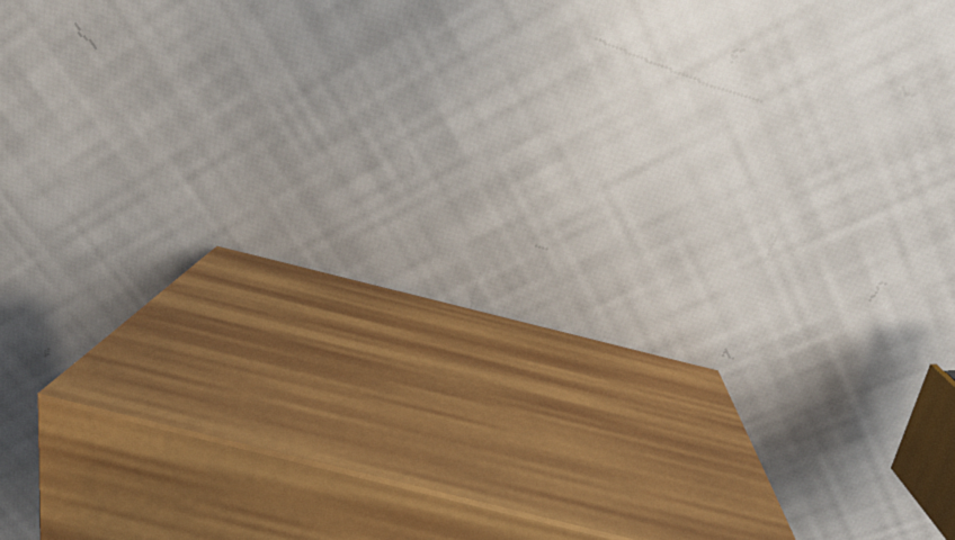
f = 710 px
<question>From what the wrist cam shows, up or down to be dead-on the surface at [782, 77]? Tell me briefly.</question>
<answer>Direction: up.</answer>
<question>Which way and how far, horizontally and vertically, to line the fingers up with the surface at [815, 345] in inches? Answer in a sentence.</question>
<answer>Move the gripper 1.9 in to the right and 0.1 in up.</answer>
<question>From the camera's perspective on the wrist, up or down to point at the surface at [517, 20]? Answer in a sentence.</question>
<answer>It has to go up to point at the surface at [517, 20].</answer>
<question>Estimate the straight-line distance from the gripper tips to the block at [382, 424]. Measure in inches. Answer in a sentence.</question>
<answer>I'd put it at 0.6 in.</answer>
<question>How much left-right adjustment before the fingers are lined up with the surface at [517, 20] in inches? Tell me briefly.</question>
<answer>0.3 in to the right, approximately.</answer>
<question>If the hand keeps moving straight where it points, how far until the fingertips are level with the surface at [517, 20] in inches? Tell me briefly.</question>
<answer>0.8 in forward.</answer>
